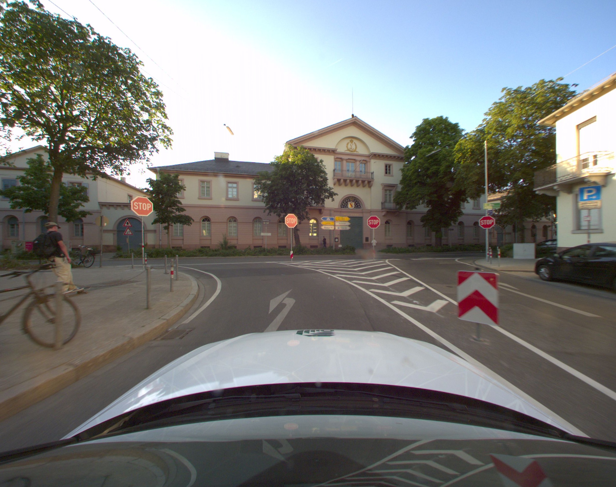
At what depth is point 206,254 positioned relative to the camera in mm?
22044

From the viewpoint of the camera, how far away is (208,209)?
27.5 meters

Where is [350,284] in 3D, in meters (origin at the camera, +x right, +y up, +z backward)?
(1.31, -1.40, -7.82)

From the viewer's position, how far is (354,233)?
32162 mm

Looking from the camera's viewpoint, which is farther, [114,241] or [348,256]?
[114,241]

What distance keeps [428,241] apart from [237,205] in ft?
92.1

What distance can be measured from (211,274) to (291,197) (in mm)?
14141

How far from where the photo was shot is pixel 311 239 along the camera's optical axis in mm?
30142

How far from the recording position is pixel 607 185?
1074cm

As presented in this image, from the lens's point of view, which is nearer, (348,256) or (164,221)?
(348,256)

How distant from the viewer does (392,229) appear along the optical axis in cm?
3293

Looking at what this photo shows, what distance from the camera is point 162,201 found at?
70.7 feet

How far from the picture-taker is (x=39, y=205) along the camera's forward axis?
774 inches

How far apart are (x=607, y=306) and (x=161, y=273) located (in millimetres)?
13629

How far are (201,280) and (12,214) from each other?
30.3m

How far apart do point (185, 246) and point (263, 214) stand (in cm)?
974

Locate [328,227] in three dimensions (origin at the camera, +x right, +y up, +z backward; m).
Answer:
(1.76, 1.61, -25.16)

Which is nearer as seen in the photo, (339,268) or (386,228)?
(339,268)

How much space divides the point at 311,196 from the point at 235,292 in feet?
63.1

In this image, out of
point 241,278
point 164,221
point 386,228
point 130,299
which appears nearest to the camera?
point 130,299

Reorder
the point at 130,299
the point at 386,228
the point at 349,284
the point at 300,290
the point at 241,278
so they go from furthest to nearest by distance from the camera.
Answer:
the point at 386,228, the point at 241,278, the point at 349,284, the point at 300,290, the point at 130,299

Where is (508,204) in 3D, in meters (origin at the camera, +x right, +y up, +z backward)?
(16.68, 3.19, -19.62)

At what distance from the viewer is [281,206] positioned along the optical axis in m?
25.6
